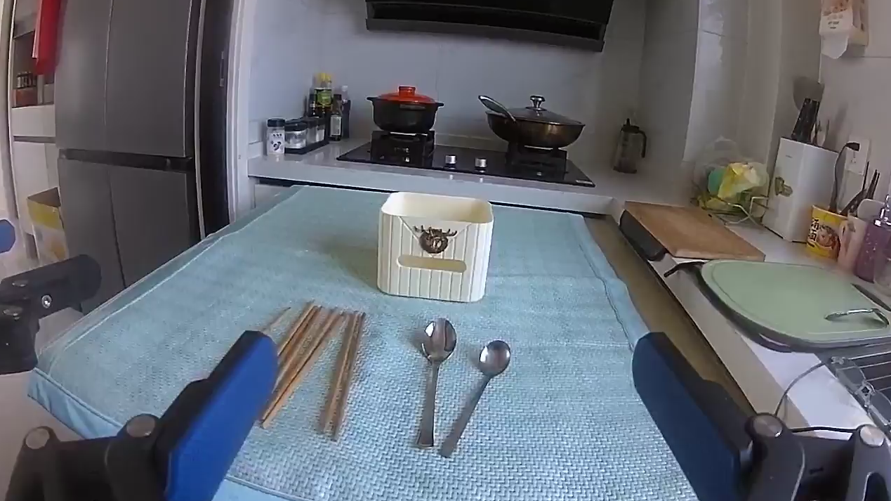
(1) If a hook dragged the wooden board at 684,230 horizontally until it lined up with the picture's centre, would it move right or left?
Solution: Left
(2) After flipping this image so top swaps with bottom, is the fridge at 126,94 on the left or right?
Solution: Left
